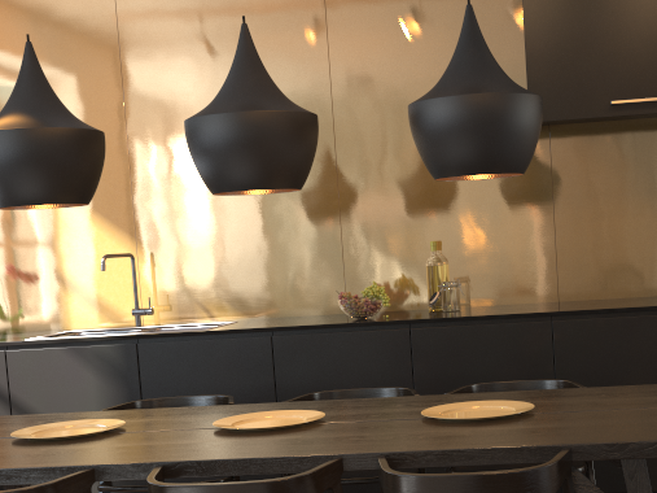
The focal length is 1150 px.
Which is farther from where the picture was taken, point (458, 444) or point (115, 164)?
point (115, 164)

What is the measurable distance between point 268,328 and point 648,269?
1883mm

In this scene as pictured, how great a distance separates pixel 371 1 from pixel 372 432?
3.01 metres

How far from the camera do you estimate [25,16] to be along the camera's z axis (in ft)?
20.2

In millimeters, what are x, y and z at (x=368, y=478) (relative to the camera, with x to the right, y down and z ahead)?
(139, 812, 3986)

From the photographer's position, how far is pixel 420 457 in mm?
2978

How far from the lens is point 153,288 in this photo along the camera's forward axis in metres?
6.05

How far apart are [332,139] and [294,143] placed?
2347mm

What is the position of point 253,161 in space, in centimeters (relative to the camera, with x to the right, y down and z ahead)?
(-22, -25, 348)

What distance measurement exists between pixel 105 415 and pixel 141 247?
1.98m

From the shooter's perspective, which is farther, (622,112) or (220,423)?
(622,112)

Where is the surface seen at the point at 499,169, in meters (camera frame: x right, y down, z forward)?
(0.50, -0.23, 3.37)

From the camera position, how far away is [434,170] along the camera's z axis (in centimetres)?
345

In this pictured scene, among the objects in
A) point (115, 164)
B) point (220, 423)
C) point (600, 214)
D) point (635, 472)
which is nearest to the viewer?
point (635, 472)

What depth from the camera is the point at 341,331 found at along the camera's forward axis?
5150 millimetres

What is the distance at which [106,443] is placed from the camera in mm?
3536

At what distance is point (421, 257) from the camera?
227 inches

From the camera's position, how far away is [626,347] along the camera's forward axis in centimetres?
486

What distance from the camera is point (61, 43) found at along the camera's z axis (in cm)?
613

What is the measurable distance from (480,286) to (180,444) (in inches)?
103

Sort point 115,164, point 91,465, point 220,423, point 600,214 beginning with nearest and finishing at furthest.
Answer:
point 91,465 < point 220,423 < point 600,214 < point 115,164

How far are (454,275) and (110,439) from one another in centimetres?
252

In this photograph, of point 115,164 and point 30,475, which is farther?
point 115,164
